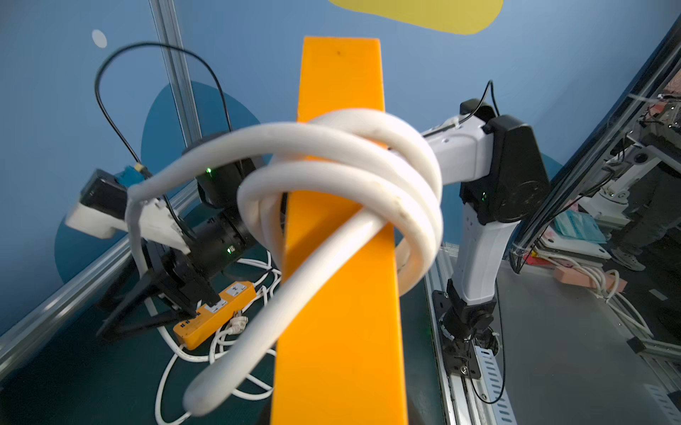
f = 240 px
Looking at the spot at (569, 130) and the spot at (296, 410), the one further back is the spot at (569, 130).
The real-world distance between the spot at (432, 322) and the spot at (569, 130) is approximately 52.1 cm.
The spot at (152, 257) has a depth from the camera of 22.1 cm.
